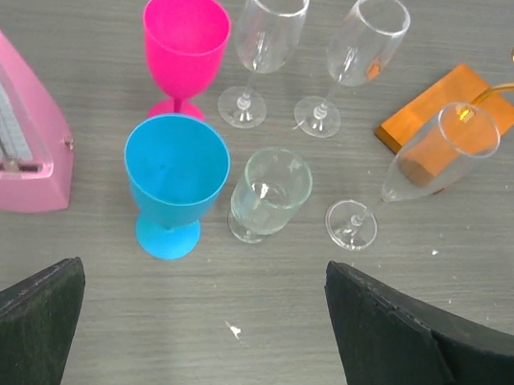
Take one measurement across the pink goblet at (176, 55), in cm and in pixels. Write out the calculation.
Actual size ≈ 7.5 cm
Edge pixels: (146, 55), (223, 55)
Size in the image = 223 − 146 = 77 px
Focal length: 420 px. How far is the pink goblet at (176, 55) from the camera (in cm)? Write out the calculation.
Distance = focal length × actual size ÷ size in the image = 420 × 7.5 ÷ 77 = 40.9 cm
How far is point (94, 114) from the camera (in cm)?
52.7
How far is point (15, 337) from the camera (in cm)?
9.7
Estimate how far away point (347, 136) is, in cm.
57.3
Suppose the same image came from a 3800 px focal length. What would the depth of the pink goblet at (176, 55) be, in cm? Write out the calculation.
Distance = focal length × actual size ÷ size in the image = 3800 × 7.5 ÷ 77 = 370.1 cm
